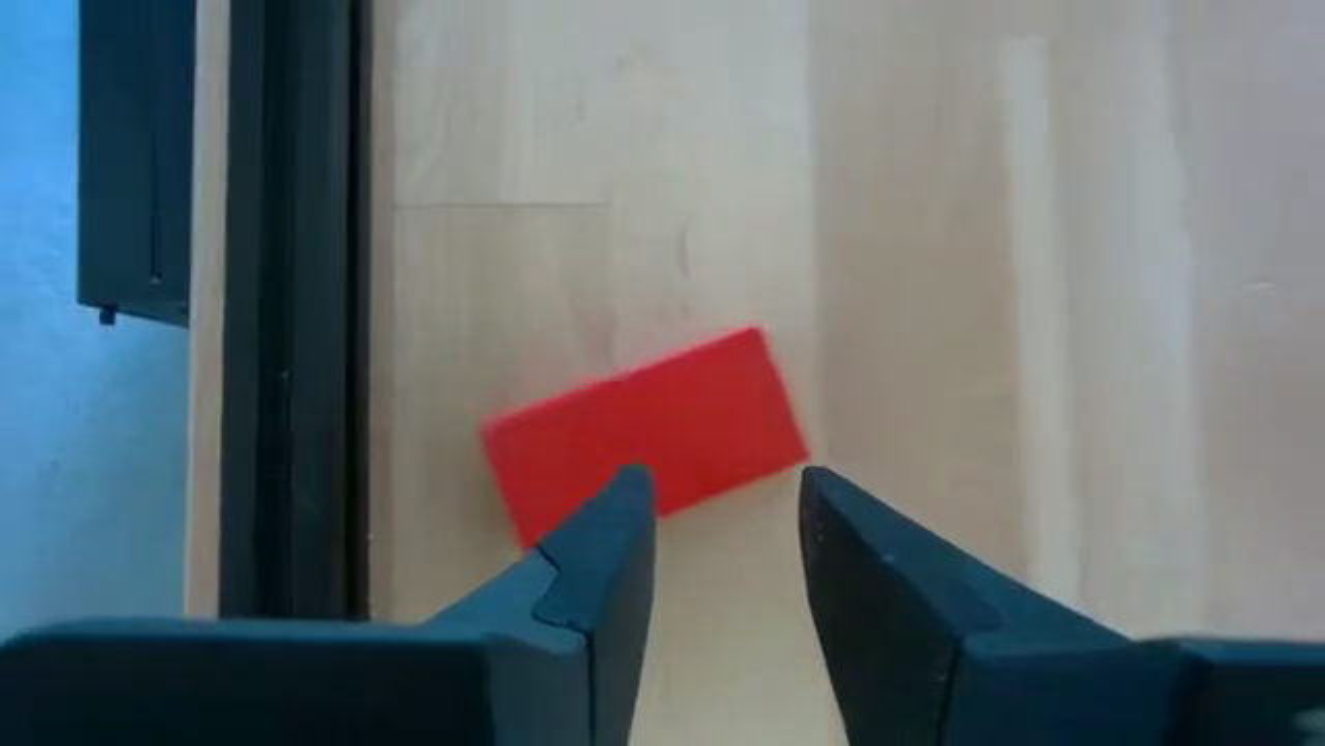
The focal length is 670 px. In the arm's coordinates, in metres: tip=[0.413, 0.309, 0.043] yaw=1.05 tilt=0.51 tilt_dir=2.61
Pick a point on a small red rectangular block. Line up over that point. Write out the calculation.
Small red rectangular block: pixel (692, 417)
Going straight down, the gripper lands at: (718, 497)
Offset right in the image ≈ -0.005 m
Offset up in the image ≈ 0.015 m
Image right, in the arm's axes = (cos(yaw), sin(yaw)) = (cos(1.05), sin(1.05)) = (0.498, 0.867)
Image up, in the arm's axes = (-sin(yaw), cos(yaw)) = (-0.867, 0.498)
Move = offset right × image right + offset up × image up = -0.005 × (0.498, 0.867) + 0.015 × (-0.867, 0.498) = (-0.015, 0.003) m
Goal = tip + move = (0.413, 0.309) + (-0.015, 0.003) = (0.398, 0.312) m
Distance to move = √((-0.015)² + 0.003²) = 0.015 m
Lined up to begin with (within 0.02 m)? 0.015 < 0.02, so yes
